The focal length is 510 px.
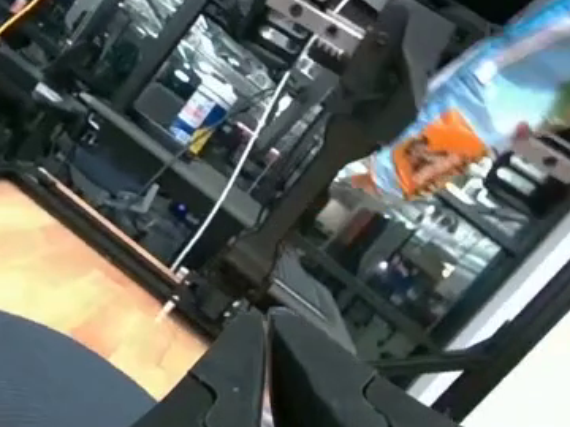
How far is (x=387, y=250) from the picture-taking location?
373.0 cm

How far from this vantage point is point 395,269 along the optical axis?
3.735m

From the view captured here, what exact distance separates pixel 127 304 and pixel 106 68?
303.7 centimetres

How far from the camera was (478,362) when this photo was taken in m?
0.753

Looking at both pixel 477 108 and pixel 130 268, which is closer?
pixel 477 108

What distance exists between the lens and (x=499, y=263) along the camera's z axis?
3.705 m

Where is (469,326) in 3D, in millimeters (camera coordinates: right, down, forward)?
(1153, 727, 3446)

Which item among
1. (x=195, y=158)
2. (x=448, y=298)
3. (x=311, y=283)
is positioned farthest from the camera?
(x=448, y=298)

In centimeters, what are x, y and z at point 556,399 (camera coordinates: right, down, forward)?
(154.8, 108.3, 317.5)

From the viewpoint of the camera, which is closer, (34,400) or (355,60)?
(355,60)

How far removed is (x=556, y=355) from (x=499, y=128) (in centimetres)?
345.3

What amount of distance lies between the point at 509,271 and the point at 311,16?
3.664 metres

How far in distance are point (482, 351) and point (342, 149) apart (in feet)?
1.174

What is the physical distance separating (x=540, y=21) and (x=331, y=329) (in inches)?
39.94

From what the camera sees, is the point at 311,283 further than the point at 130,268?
Yes

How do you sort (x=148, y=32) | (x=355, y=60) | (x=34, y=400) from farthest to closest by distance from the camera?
1. (x=148, y=32)
2. (x=34, y=400)
3. (x=355, y=60)

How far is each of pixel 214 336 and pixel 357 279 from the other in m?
3.061

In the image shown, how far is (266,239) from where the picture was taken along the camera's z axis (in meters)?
0.707

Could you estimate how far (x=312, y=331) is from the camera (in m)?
0.090

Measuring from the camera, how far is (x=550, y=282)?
2.490 feet

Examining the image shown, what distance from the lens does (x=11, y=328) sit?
407 millimetres

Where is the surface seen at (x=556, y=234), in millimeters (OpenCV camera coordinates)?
(1663, 141, 3472)

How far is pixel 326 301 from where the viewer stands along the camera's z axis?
1.381 metres
